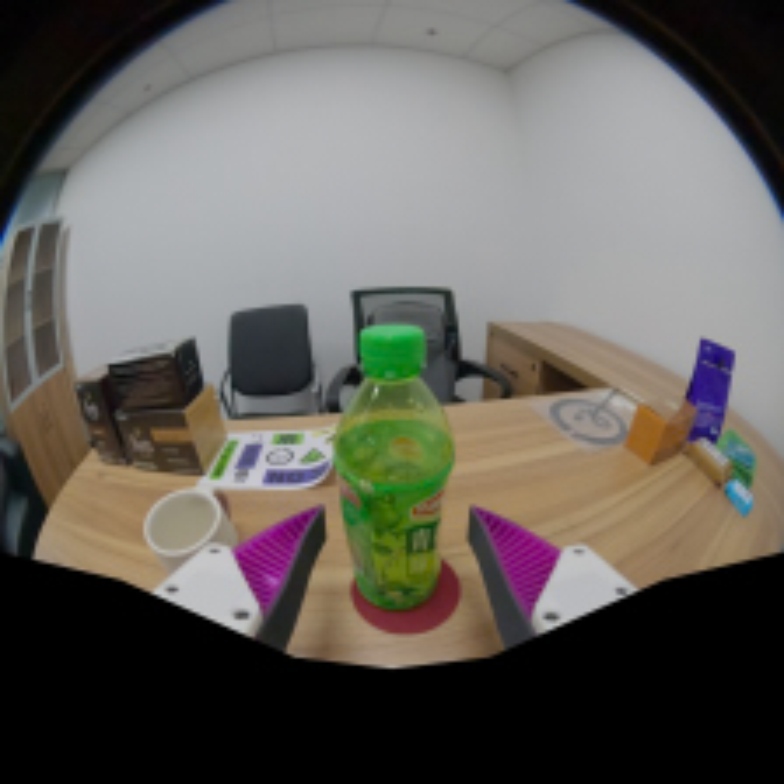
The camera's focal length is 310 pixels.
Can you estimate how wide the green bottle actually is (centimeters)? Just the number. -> 5.3
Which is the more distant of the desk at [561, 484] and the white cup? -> desk
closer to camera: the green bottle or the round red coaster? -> green bottle
